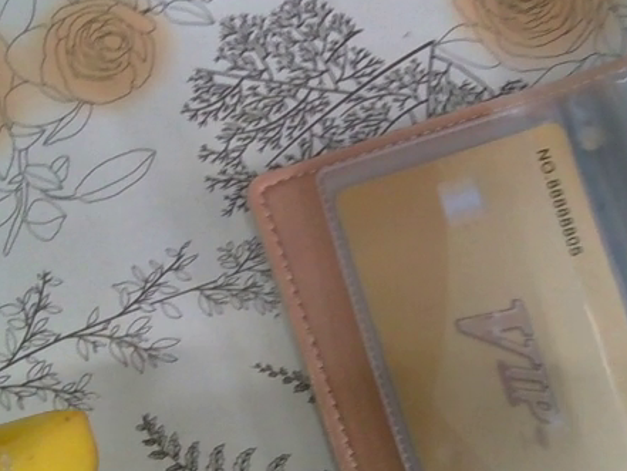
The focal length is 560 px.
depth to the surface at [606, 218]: 127 millimetres
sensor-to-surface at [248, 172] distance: 132 millimetres
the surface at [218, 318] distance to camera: 130 millimetres
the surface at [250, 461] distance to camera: 128 millimetres
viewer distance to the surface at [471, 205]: 122 millimetres
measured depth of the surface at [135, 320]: 131 millimetres
